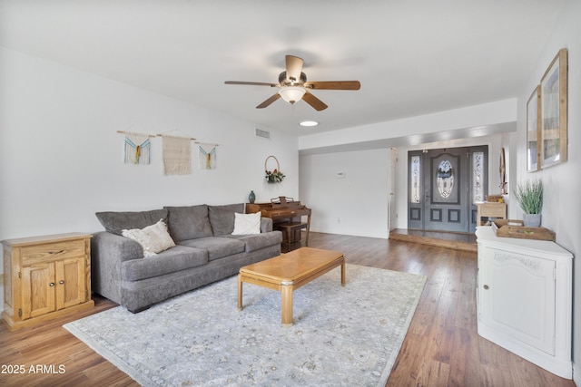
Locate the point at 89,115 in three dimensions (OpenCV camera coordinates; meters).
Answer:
(-2.27, -0.88, 3.00)

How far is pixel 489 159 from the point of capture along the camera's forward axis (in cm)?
604

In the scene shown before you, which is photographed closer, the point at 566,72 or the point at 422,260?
the point at 566,72

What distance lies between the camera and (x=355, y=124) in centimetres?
526

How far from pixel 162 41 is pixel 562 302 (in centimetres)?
350

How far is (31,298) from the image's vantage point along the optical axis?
2.29 meters

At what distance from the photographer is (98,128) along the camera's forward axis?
307 cm

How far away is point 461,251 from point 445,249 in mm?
266

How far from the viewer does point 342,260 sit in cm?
308

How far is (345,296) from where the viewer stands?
9.29ft

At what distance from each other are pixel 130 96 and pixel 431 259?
5.06 m

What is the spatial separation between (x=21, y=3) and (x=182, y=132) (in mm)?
2152

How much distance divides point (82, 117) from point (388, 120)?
458cm

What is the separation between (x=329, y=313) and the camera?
2.46 m

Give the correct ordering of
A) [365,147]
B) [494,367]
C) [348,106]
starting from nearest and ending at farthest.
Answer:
[494,367] < [348,106] < [365,147]

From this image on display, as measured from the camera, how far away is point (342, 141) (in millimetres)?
5680

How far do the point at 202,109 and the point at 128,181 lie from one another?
1.61 m

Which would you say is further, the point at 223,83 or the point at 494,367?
the point at 223,83

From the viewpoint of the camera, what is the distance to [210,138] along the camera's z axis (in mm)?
4348

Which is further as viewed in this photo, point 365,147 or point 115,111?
point 365,147

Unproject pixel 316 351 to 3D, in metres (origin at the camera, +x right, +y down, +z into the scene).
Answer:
(0.18, 1.12, 1.88)

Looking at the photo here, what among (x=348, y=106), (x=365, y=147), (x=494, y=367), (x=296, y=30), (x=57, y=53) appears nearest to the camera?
(x=494, y=367)

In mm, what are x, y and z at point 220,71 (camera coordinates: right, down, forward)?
(-767, -1336, 2898)
